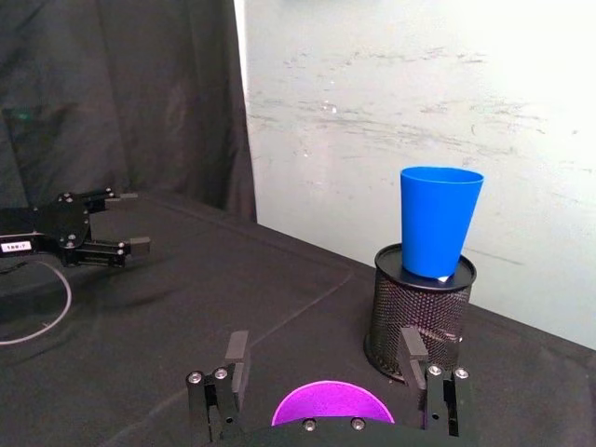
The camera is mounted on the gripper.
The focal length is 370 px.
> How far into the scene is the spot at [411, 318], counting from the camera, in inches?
I'd say 11.8 inches.
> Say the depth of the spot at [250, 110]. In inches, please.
It's 40.8 inches away.
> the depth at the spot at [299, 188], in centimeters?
Looks like 98.1 centimeters.
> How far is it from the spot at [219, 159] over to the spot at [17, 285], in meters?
Straight line: 0.624 meters.
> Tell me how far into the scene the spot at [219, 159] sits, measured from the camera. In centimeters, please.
About 101.5 centimeters from the camera.
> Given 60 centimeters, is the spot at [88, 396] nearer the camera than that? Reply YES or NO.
YES.
